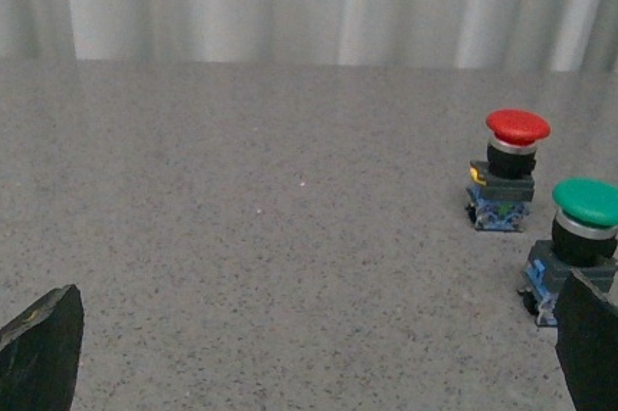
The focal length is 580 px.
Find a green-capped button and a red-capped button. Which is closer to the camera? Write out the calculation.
Green-capped button: pixel (591, 201), depth ≈ 27.9 cm
Red-capped button: pixel (518, 127), depth ≈ 35.2 cm
Depths: 27.9 < 35.2
Closer: green-capped button
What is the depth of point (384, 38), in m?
0.681
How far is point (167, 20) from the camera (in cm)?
69.3
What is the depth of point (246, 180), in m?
0.442
